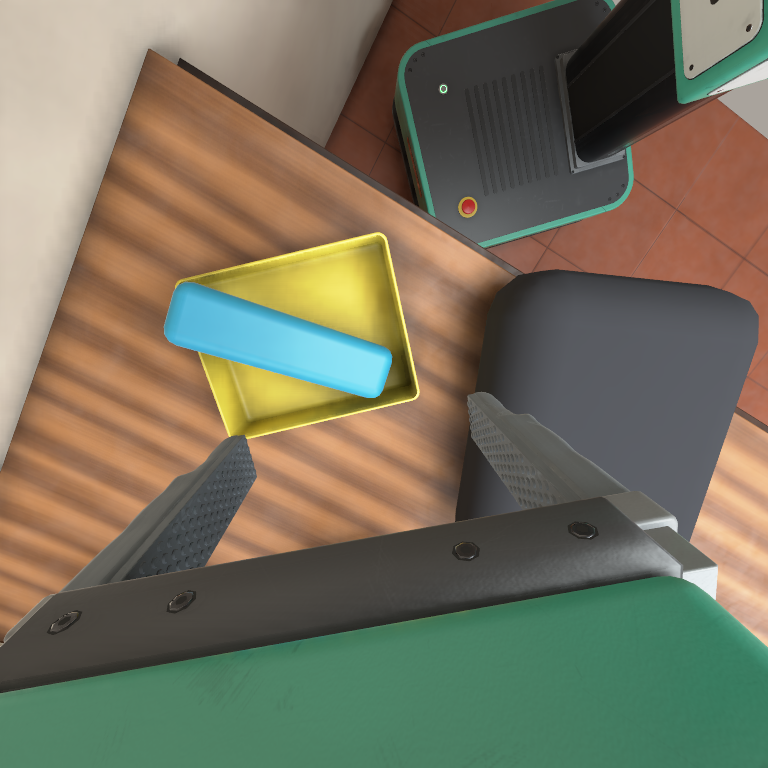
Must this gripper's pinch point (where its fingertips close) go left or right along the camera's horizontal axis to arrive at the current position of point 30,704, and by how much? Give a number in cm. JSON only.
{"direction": "left", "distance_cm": 3.6}

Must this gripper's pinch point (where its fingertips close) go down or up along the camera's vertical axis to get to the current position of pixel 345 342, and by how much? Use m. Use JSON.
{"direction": "up", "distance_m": 0.069}

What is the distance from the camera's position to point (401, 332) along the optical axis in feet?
1.425

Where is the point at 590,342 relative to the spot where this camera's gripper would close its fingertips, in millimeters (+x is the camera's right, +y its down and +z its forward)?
(198, -64, 146)

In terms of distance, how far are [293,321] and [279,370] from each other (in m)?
0.050

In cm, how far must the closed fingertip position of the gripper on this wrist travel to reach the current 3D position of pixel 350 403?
26.2

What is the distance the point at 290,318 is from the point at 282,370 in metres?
0.051

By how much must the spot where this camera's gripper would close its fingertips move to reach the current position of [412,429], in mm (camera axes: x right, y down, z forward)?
(49, 34, 298)

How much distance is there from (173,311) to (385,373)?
0.207m

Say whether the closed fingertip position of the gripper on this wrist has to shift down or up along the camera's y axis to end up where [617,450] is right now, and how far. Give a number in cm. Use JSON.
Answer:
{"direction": "down", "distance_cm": 3.9}

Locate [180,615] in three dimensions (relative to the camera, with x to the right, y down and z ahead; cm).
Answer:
(-3.4, 3.9, 6.1)

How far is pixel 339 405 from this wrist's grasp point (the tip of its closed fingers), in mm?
266

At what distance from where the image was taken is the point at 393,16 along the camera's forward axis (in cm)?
101.3

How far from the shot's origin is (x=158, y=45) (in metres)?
0.379

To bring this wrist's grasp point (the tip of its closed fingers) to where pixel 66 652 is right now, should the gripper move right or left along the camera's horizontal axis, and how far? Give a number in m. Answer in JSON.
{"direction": "left", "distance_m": 0.038}

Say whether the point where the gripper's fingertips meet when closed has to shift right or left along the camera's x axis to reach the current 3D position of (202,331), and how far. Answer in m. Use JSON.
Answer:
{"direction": "left", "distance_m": 0.151}

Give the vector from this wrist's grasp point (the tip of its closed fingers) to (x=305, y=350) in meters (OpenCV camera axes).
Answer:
(-0.066, -0.059, 0.178)

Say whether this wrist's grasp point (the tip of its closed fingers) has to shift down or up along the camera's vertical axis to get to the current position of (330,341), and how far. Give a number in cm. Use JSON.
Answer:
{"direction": "up", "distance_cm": 6.9}

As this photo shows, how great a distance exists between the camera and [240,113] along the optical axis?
0.385 metres

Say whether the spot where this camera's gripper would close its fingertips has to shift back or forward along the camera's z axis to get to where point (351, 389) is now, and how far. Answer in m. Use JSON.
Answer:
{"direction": "forward", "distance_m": 0.203}
